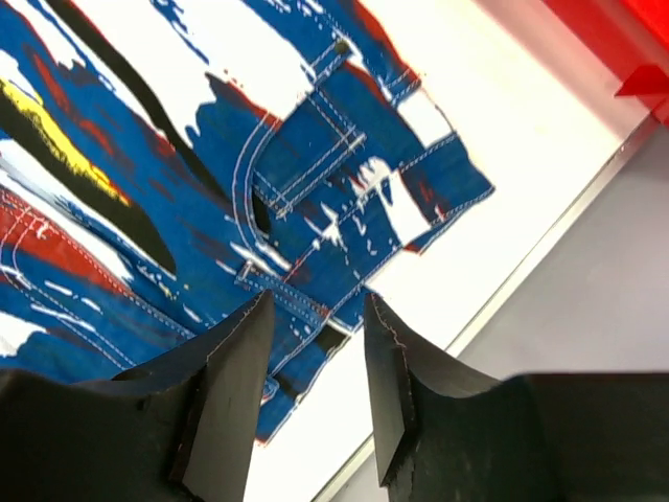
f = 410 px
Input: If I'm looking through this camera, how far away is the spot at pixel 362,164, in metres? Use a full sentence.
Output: In camera coordinates, the spot at pixel 362,164 has a depth of 0.231 m.
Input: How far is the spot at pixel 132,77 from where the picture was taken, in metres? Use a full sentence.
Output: As far as I can tell, the spot at pixel 132,77 is 0.200 m from the camera.
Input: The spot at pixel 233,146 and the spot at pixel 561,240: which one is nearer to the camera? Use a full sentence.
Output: Depth-wise, of the spot at pixel 233,146 and the spot at pixel 561,240, the nearer is the spot at pixel 233,146.
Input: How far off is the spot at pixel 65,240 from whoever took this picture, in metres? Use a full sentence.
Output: In camera coordinates, the spot at pixel 65,240 has a depth of 0.219 m.
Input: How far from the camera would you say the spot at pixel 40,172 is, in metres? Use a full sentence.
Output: The camera sees the spot at pixel 40,172 at a depth of 0.211 m.
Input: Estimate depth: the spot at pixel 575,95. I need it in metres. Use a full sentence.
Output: In camera coordinates, the spot at pixel 575,95 has a depth of 0.228 m.
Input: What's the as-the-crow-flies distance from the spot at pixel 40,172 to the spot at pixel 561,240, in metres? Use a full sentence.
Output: Between the spot at pixel 40,172 and the spot at pixel 561,240, the distance is 0.308 m.
